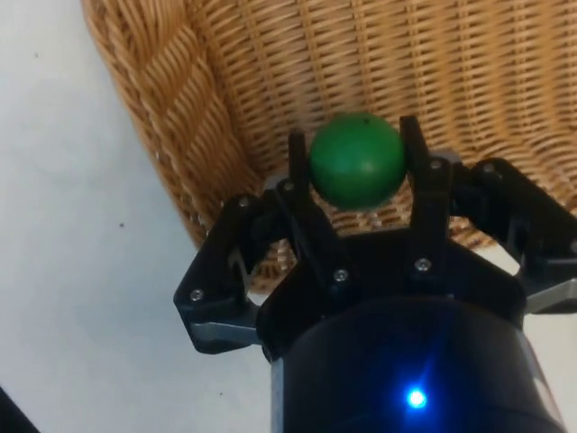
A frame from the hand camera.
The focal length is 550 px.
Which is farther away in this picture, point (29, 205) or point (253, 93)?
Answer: point (29, 205)
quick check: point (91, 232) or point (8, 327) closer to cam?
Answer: point (91, 232)
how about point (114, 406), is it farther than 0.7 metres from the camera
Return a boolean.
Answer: false
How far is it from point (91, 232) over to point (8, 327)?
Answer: about 0.122 metres
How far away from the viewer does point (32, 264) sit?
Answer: about 0.380 metres
